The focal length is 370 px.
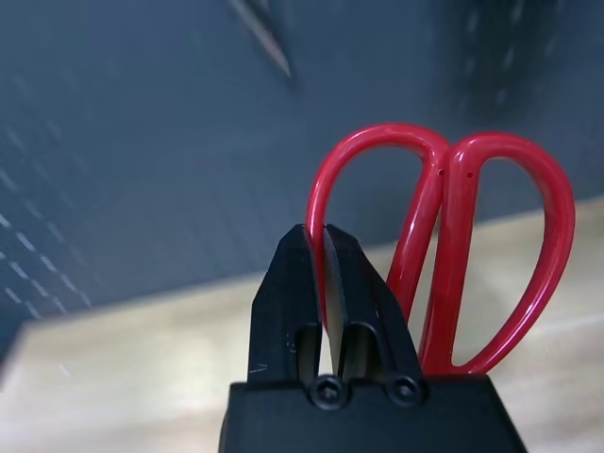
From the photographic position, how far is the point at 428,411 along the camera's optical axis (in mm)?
61

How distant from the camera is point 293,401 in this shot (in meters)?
0.062

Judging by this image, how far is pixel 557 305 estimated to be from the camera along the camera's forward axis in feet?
0.770

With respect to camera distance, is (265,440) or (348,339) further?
(348,339)

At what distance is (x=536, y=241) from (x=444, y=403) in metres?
0.257

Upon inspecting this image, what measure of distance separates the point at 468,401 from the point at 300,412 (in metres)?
0.029

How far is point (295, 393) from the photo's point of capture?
6.3 centimetres

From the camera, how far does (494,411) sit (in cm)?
6.1

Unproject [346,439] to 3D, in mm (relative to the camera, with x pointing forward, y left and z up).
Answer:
(56, -7, -32)

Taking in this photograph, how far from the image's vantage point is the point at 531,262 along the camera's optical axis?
26.0 cm

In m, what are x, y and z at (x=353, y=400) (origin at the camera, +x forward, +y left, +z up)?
(0.062, -0.009, -0.029)

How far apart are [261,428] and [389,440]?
19 millimetres

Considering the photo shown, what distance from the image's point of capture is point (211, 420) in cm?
23.1

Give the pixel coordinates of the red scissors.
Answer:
[559,222]

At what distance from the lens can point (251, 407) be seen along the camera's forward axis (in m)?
0.060
